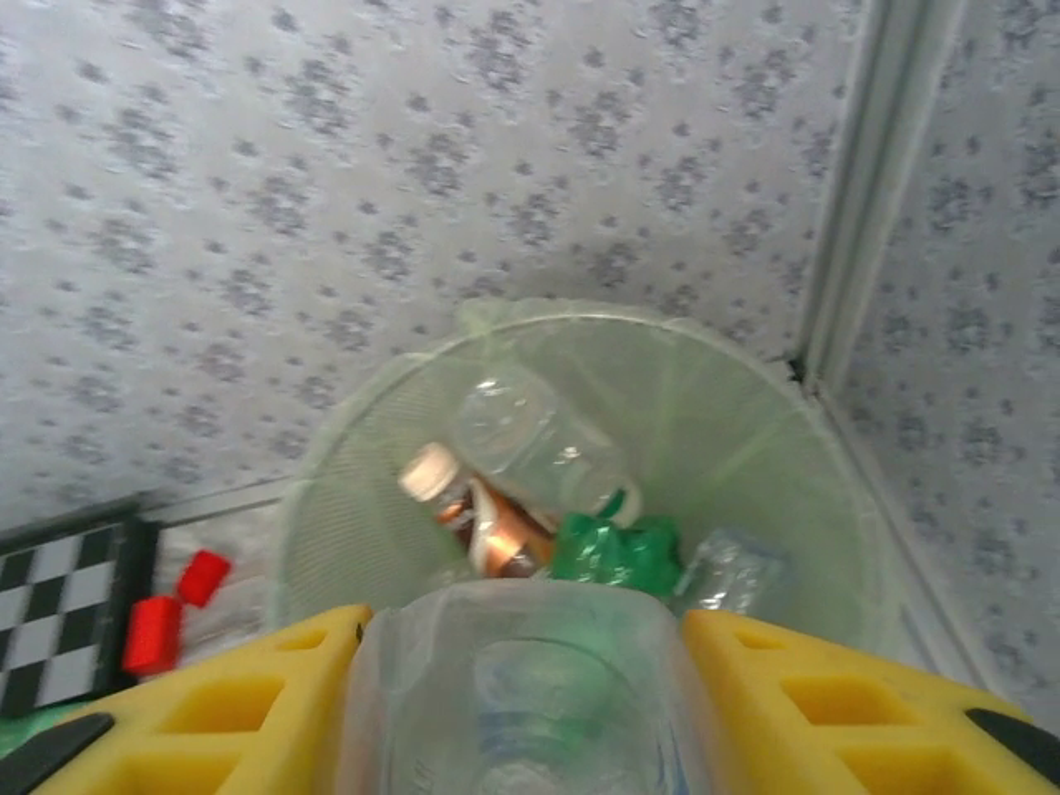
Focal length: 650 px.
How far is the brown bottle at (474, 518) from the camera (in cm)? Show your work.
Real size ≈ 9.5 cm
Edges: (409, 462), (536, 571)
Apparent size = sqrt((536 - 409)^2 + (571 - 462)^2) = 167 px
Depth = focal length * real size / apparent size = 650 * 9.5 / 167 = 37.0 cm
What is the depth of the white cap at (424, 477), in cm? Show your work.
Real size ≈ 3.2 cm
Edges: (409, 493), (450, 452)
Apparent size = sqrt((450 - 409)^2 + (493 - 452)^2) = 58 px
Depth = focal length * real size / apparent size = 650 * 3.2 / 58 = 35.9 cm
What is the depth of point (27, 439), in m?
0.589
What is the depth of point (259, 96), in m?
0.395
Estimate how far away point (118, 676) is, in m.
0.543
